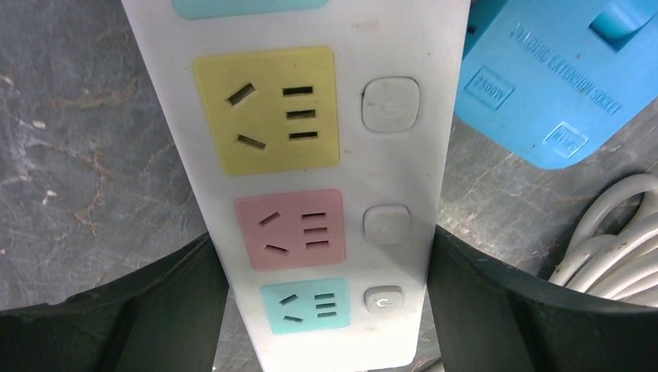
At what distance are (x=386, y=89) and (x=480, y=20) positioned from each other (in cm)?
3.7

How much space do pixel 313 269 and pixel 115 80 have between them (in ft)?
0.301

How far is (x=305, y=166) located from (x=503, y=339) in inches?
2.57

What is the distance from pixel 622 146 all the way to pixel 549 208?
3.7 centimetres

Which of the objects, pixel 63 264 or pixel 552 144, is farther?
pixel 63 264

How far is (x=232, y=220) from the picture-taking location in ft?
0.353

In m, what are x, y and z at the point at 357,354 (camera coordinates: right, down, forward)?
(0.014, 0.080, 0.161)

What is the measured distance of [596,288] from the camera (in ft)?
0.511

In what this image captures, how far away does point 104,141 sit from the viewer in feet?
0.404

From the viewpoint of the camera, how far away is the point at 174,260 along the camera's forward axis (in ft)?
0.327

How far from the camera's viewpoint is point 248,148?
92 millimetres

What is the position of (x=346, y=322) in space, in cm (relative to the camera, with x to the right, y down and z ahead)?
(0.7, 5.8, 14.4)

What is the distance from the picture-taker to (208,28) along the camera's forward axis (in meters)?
0.075

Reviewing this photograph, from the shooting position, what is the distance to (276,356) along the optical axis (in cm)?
15.7

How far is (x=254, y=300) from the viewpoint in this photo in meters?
0.131

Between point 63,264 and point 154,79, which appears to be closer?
point 154,79

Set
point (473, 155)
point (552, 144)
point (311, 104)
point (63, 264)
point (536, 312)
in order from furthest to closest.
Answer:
1. point (63, 264)
2. point (473, 155)
3. point (552, 144)
4. point (311, 104)
5. point (536, 312)

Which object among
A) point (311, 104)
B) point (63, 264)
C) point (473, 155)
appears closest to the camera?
point (311, 104)

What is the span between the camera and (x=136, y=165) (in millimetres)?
130

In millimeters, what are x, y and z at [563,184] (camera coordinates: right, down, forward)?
(104, -1, 148)

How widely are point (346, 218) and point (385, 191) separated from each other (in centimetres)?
1.5

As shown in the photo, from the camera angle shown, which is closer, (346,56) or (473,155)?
(346,56)

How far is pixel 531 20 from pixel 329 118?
62 mm
